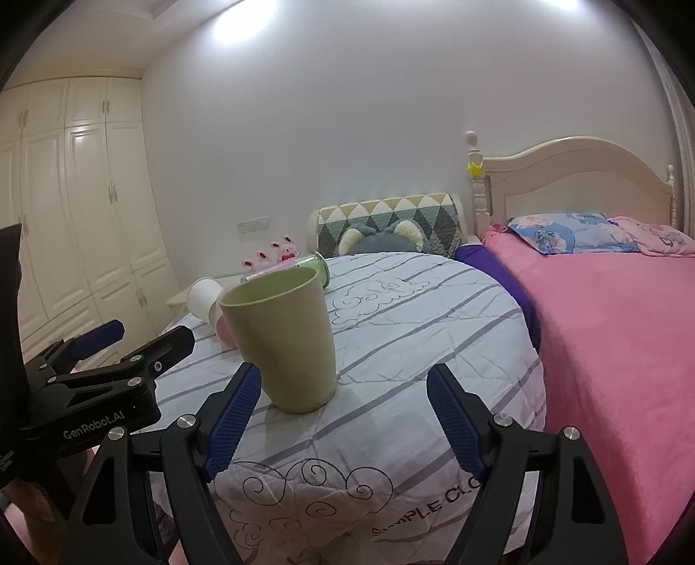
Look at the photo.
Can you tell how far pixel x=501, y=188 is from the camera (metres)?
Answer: 1.067 m.
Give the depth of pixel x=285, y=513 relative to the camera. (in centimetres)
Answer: 13.8 cm.
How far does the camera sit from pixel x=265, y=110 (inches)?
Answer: 47.6 in.
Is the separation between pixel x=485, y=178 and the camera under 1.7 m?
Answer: Yes.
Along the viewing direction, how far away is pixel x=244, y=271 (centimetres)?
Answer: 172.5 cm.
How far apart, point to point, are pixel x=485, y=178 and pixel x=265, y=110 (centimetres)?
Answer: 123.6 cm.
